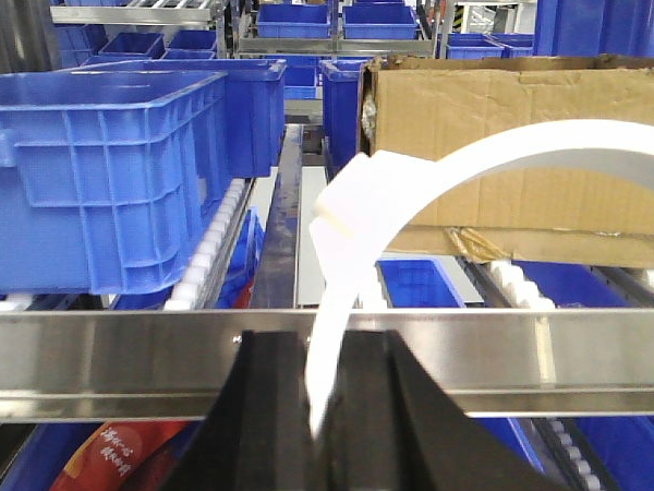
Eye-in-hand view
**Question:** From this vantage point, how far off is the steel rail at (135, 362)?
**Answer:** 42.0 centimeters

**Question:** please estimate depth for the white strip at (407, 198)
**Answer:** 10.9 centimeters

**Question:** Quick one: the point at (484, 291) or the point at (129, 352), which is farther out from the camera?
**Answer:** the point at (484, 291)

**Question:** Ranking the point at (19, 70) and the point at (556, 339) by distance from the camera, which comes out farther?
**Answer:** the point at (19, 70)

